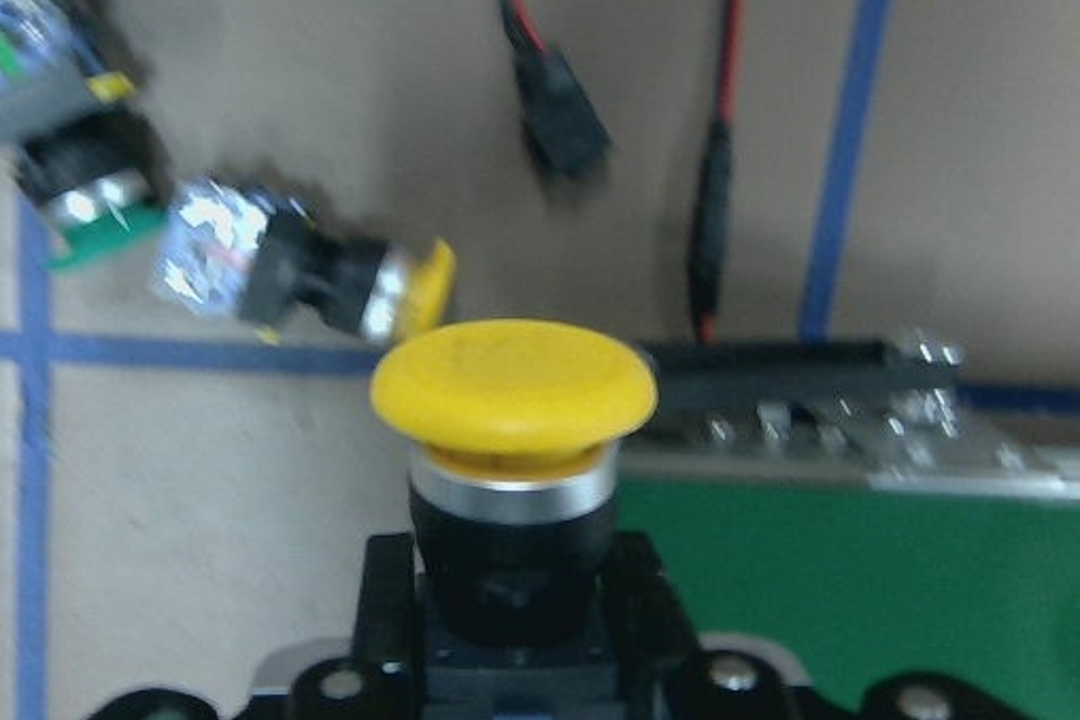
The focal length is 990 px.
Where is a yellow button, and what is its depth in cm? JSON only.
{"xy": [481, 385], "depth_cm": 13.3}
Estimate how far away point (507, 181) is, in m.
0.29
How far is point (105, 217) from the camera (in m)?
0.26
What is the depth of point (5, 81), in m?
0.25
